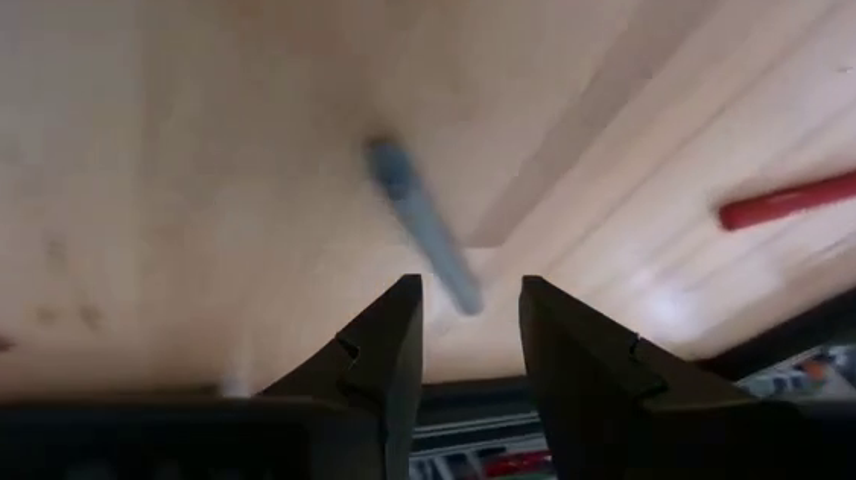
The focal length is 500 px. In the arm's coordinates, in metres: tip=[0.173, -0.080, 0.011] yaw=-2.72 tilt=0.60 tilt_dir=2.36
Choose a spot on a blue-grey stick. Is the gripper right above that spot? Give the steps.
Blue-grey stick: at (426, 230)
Spot straight below the gripper: (449, 211)
Gap right in the picture: about -0.007 m
Gap up in the picture: about -0.005 m
Picture right, in the arm's axes = (cos(yaw), sin(yaw)) = (cos(-2.72), sin(-2.72)) = (-0.912, -0.409)
Picture up, in the arm's axes = (-sin(yaw), cos(yaw)) = (0.409, -0.912)
Move = gap right * picture right + gap up * picture up = -0.007 * (-0.912, -0.409) + (-0.005) * (0.409, -0.912) = (0.004, 0.007) m
New position = tip + move = (0.173, -0.080) + (0.004, 0.007) = (0.177, -0.073) m
Length of the move = sqrt(0.004^2 + 0.007^2) = 0.008 m
Lined up (within 0.02 m)? 0.008 < 0.02, so yes
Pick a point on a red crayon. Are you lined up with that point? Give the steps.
Red crayon: at (817, 192)
Spot straight below the gripper: (449, 211)
Gap right in the picture: about 0.120 m
Gap up in the picture: about -0.021 m, ignoring height (the point only appears above the landing spot because of the viewpoint)
Picture right, in the arm's axes = (cos(yaw), sin(yaw)) = (cos(-2.72), sin(-2.72)) = (-0.912, -0.409)
Picture up, in the arm's axes = (-sin(yaw), cos(yaw)) = (0.409, -0.912)
Move = gap right * picture right + gap up * picture up = 0.120 * (-0.912, -0.409) + (-0.021) * (0.409, -0.912) = (-0.118, -0.030) m
New position = tip + move = (0.173, -0.080) + (-0.118, -0.030) = (0.055, -0.110) m
Length of the move = sqrt((-0.118)^2 + (-0.030)^2) = 0.122 m
Lined up (within 0.02 m)? 0.122 >= 0.02, so no
